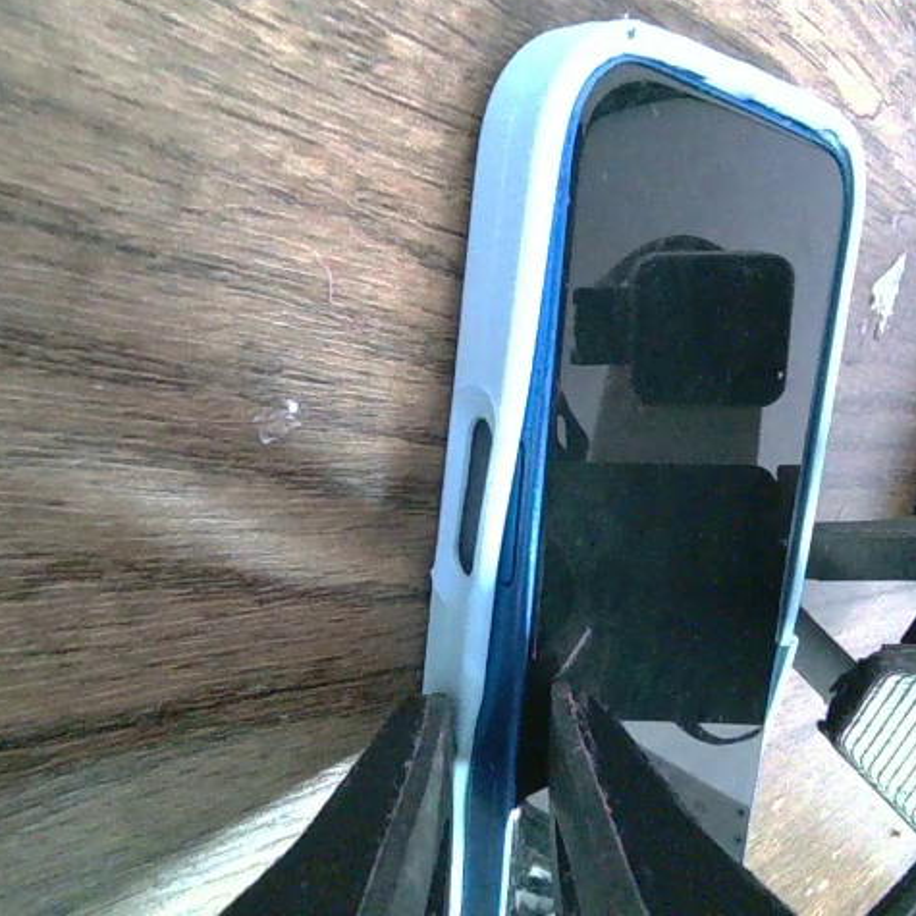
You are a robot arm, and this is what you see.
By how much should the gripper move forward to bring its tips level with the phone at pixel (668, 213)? 0.023 m
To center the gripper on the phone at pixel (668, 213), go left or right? right
